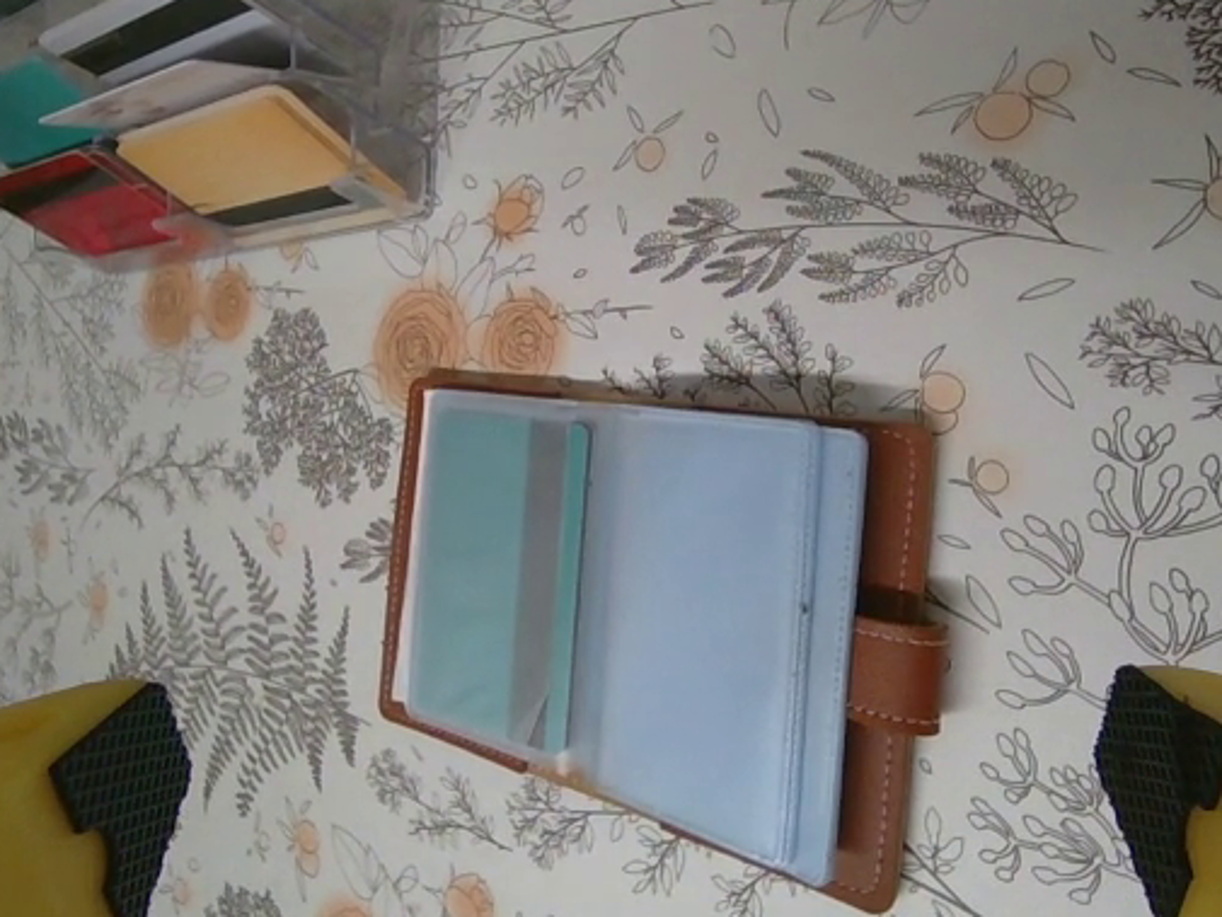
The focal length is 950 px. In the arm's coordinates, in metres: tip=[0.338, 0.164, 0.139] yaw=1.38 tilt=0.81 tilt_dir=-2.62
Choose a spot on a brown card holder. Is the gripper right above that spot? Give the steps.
Brown card holder: pixel (898, 649)
Spot straight below the gripper: (980, 597)
Error right in the image ≈ -0.013 m
Error up in the image ≈ -0.010 m
Image right, in the arm's axes = (cos(yaw), sin(yaw)) = (cos(1.38), sin(1.38)) = (0.190, 0.982)
Image up, in the arm's axes = (-sin(yaw), cos(yaw)) = (-0.982, 0.190)
Move = error right * image right + error up * image up = -0.013 * (0.190, 0.982) + (-0.010) * (-0.982, 0.190) = (0.007, -0.015) m
Goal = tip + move = (0.338, 0.164) + (0.007, -0.015) = (0.345, 0.149) m
Distance to move = sqrt(0.007^2 + (-0.015)^2) = 0.017 m
Lined up (within 0.02 m)? 0.017 < 0.02, so yes
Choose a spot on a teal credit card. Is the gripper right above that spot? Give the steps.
Teal credit card: pixel (502, 480)
Spot straight below the gripper: (980, 597)
Error right in the image ≈ -0.121 m
Error up in the image ≈ 0.026 m
Image right, in the arm's axes = (cos(yaw), sin(yaw)) = (cos(1.38), sin(1.38)) = (0.190, 0.982)
Image up, in the arm's axes = (-sin(yaw), cos(yaw)) = (-0.982, 0.190)
Move = error right * image right + error up * image up = -0.121 * (0.190, 0.982) + 0.026 * (-0.982, 0.190) = (-0.049, -0.114) m
Goal = tip + move = (0.338, 0.164) + (-0.049, -0.114) = (0.289, 0.050) m
Distance to move = sqrt((-0.049)^2 + (-0.114)^2) = 0.124 m
Lined up (within 0.02 m)? 0.124 >= 0.02, so no
